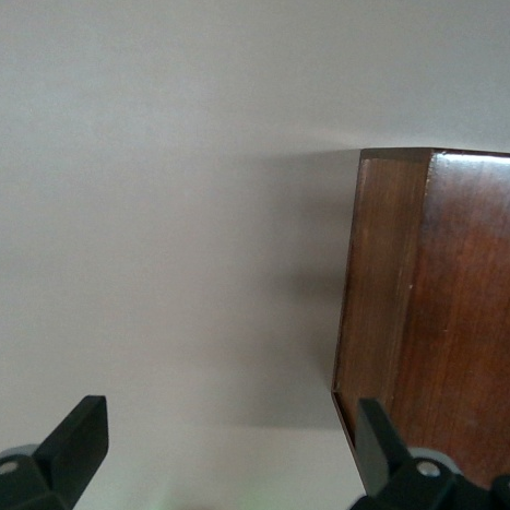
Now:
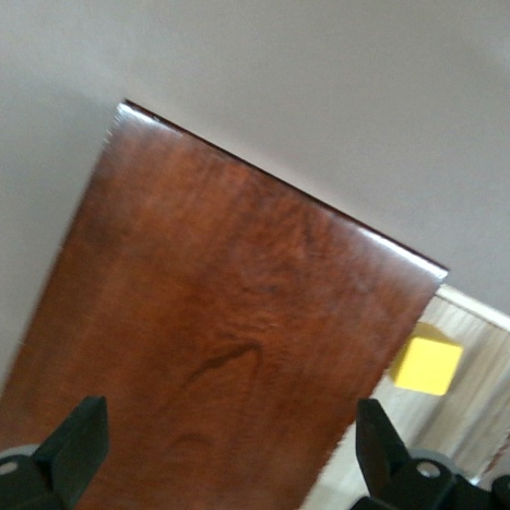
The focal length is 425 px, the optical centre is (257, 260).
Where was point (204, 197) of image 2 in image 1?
out of view
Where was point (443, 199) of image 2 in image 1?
out of view
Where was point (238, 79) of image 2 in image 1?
[399, 84]
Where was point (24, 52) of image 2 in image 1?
[212, 142]
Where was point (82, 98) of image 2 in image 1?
[272, 159]
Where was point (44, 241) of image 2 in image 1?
[279, 291]
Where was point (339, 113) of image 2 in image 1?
[496, 75]
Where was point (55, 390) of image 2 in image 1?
[433, 398]
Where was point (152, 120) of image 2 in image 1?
[458, 155]
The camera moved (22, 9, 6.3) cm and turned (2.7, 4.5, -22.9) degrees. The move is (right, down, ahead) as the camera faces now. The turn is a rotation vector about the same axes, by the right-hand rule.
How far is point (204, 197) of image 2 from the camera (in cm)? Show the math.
In image 1: out of view, so can't triangulate
Estimated depth ≈ 29.4 cm
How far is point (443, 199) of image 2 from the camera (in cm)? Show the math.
In image 1: out of view, so can't triangulate
Estimated depth ≈ 50.7 cm
